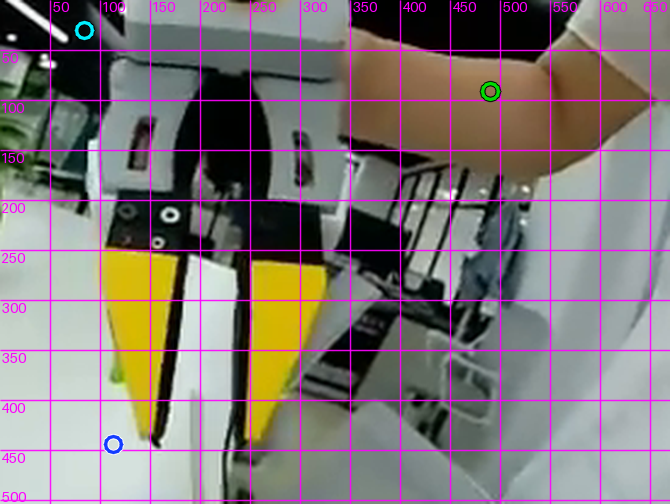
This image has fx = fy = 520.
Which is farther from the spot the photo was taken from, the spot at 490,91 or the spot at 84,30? the spot at 84,30
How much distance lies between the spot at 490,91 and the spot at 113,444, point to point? ~0.417 metres
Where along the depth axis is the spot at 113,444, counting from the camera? ~0.401 metres
